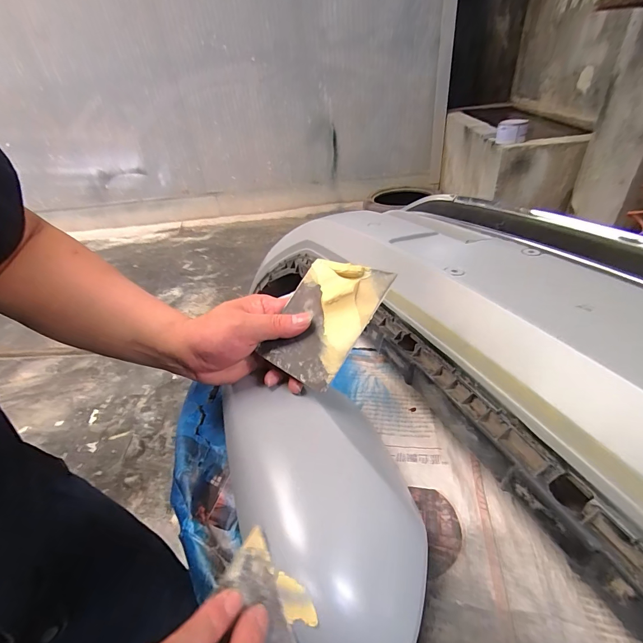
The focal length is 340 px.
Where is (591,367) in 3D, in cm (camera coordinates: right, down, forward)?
(18.2, 3.1, 22.9)

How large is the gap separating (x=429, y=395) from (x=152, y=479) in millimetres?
1331

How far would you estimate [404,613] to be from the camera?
0.625 ft

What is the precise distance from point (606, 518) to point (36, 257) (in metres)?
0.480

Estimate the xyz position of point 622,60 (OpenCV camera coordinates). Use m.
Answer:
(1.547, -1.342, 1.740)

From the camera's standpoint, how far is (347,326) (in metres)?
0.289

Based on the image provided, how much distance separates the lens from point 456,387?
0.303 metres

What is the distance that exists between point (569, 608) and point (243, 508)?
0.212 metres

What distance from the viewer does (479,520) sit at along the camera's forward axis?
0.262 m

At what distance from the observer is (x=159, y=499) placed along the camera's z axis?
3.975 ft

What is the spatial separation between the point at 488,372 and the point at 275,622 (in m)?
0.225

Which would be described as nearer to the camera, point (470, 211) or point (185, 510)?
point (185, 510)

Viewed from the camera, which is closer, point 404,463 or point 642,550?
point 642,550

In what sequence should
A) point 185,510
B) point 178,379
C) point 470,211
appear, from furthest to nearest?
point 178,379 → point 470,211 → point 185,510

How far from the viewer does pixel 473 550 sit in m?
0.242

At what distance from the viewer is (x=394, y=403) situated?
1.203ft

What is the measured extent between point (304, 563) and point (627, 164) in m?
2.109

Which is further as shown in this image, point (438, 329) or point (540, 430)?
point (438, 329)

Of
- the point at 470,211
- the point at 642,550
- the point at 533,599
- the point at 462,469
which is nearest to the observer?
the point at 642,550

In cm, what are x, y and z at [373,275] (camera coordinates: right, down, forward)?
(4.6, -4.1, 30.2)

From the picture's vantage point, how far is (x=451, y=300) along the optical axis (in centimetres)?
33.4

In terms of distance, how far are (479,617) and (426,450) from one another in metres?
0.123

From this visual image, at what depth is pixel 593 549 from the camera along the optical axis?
0.198 m
